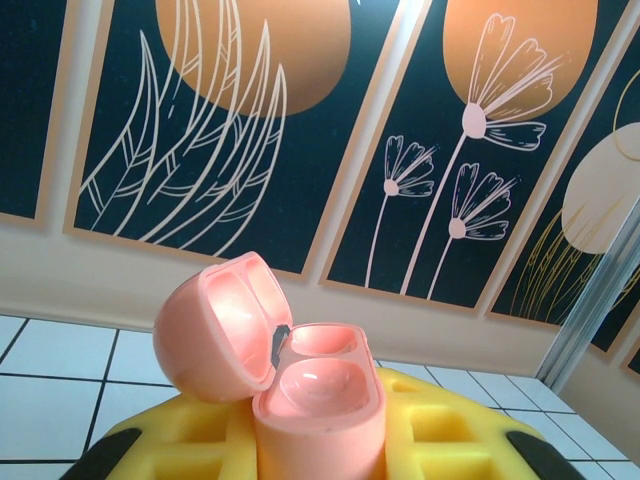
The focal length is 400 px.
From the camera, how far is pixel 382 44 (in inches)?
20.12

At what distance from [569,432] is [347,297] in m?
0.441

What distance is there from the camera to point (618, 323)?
2.527ft

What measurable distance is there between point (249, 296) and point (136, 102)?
1.494 feet

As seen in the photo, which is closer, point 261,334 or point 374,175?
point 261,334

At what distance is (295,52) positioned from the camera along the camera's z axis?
0.485 meters

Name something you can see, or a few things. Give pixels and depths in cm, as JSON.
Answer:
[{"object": "open case", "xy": [318, 392], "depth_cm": 7.2}]

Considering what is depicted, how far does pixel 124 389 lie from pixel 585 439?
2.348 ft

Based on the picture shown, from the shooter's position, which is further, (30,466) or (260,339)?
(30,466)

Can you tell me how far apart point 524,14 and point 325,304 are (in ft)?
1.677

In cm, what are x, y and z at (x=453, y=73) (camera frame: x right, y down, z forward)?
(19.1, -23.8, 55.3)

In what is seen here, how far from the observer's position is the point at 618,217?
2.485 ft

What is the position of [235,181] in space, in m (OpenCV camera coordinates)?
(-0.109, -0.080, 0.523)

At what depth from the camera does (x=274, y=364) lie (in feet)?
0.246

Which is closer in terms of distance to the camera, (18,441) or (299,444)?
(299,444)

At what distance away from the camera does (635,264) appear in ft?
2.487

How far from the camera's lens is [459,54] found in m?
0.545

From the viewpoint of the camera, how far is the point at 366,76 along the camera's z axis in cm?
52.0
